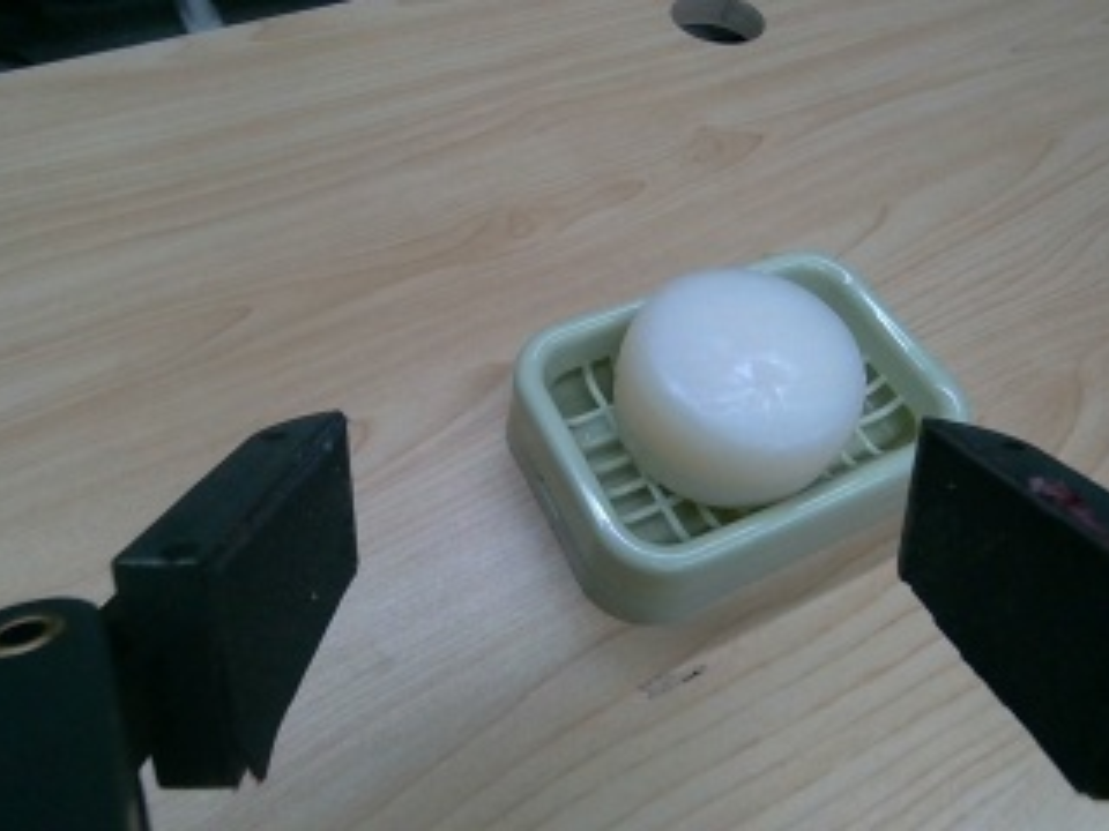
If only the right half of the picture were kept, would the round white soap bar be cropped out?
No
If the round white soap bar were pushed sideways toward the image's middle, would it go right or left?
Left
